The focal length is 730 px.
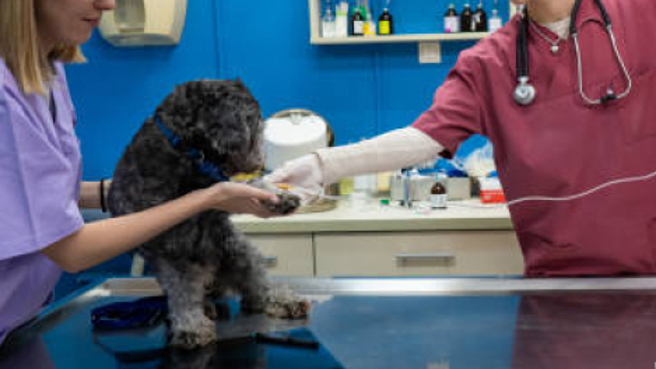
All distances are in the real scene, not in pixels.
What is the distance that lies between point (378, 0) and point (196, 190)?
217 cm

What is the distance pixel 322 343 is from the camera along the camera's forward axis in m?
1.33

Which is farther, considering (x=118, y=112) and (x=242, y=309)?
(x=118, y=112)

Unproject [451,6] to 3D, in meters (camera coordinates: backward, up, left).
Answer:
(-3.15, 0.78, -0.54)

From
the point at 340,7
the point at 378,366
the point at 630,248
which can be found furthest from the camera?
the point at 340,7

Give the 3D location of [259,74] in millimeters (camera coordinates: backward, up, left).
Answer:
(-3438, 511, 314)

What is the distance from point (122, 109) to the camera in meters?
3.56

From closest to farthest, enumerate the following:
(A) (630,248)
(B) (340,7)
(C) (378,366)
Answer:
(C) (378,366) → (A) (630,248) → (B) (340,7)

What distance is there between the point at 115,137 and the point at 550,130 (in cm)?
251

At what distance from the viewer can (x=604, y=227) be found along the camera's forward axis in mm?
1550

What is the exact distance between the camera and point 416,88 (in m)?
3.32

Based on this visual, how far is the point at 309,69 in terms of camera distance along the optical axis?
339 cm

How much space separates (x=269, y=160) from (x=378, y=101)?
2.30 ft

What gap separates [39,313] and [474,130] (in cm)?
99

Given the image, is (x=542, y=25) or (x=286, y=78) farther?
(x=286, y=78)

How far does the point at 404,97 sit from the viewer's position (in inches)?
131

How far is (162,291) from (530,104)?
0.89m

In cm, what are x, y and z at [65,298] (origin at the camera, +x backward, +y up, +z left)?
(-171, -25, 58)

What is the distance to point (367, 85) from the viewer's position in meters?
3.36

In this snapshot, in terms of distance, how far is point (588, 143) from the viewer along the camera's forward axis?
5.08 feet

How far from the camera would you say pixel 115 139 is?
141 inches

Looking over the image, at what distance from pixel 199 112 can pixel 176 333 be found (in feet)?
1.34
